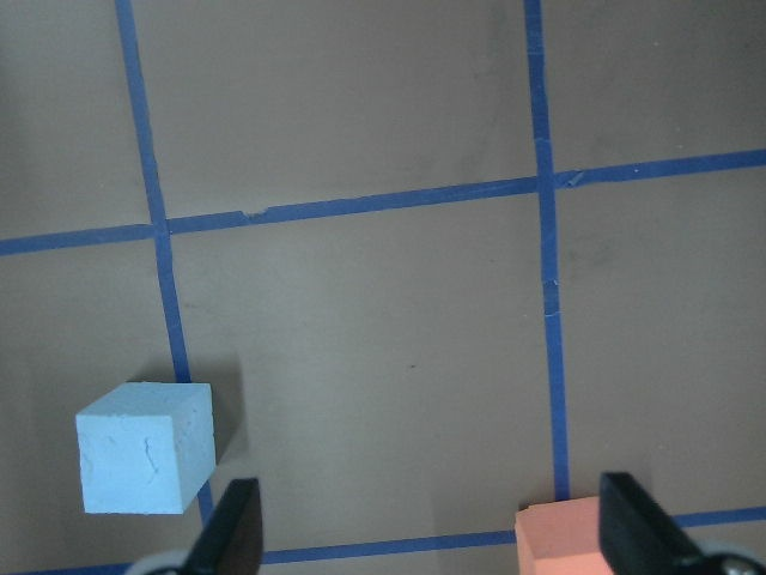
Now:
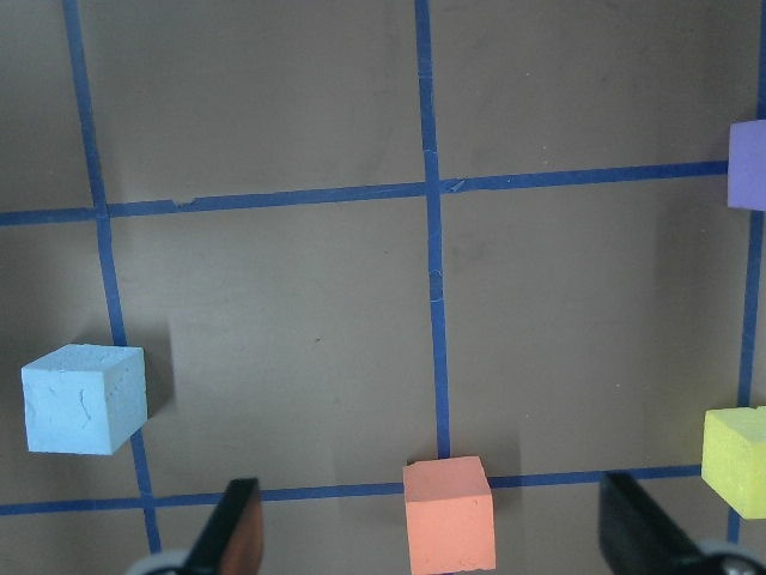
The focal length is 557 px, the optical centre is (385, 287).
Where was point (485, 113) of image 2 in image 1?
[606, 92]
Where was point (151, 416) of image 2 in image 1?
[220, 462]
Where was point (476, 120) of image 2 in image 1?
[596, 101]
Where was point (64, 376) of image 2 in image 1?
[126, 423]
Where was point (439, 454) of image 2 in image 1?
[557, 496]
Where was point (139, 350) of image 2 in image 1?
[206, 387]
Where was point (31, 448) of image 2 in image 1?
[88, 509]
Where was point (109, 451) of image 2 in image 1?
[179, 509]
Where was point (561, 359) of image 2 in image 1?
[702, 379]
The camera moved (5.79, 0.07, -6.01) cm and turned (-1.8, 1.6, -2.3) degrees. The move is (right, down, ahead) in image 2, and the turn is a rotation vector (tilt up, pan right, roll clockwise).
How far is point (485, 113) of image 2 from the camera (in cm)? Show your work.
Same point in image 1: (606, 92)
Lens distortion: small
Corrected for the turn = (606, 92) rotated by (1.8, -1.6, 2.3) degrees = (599, 83)
Parallax in x = 599 − 485 = 114 px
Pixels from centre = 599 − 385 = 214 px
Depth = (focal length × move right − pixels from centre × move ahead) ÷ parallax = (557 × 5.79 − 214 × (-6.01)) ÷ 114 = (3225.03 − (-1286.14)) ÷ 114 = 4511.17 ÷ 114 = 39.6 cm
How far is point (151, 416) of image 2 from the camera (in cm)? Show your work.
Same point in image 1: (220, 462)
Lens distortion: small
Corrected for the turn = (220, 462) rotated by (1.8, -1.6, 2.3) degrees = (198, 437)
Parallax in x = 198 − 151 = 47 px
Pixels from centre = 198 − 385 = -187 px
Depth = (focal length × move right − pixels from centre × move ahead) ÷ parallax = (557 × 5.79 − (-187) × (-6.01)) ÷ 47 = (3225.03 − 1123.87) ÷ 47 = 2101.16 ÷ 47 = 44.7 cm
